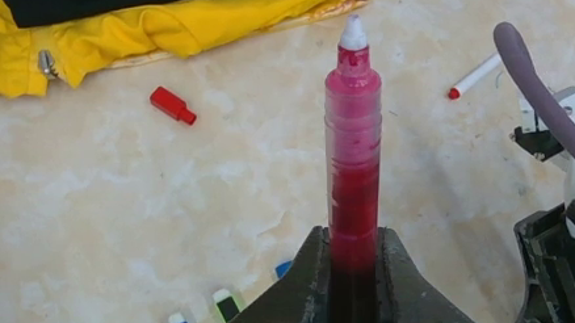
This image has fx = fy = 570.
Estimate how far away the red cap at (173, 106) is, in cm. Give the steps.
Real size ≈ 3.4 cm
Edge pixels: (154, 93), (194, 120)
Size in pixels = sqrt((194 - 154)^2 + (120 - 93)^2) = 48 px
Distance from the camera = focal length * real size / size in pixels = 570 * 3.4 / 48 = 40.4 cm
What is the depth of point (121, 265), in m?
0.367
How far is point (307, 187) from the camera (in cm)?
41.3
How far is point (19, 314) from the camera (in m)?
0.344
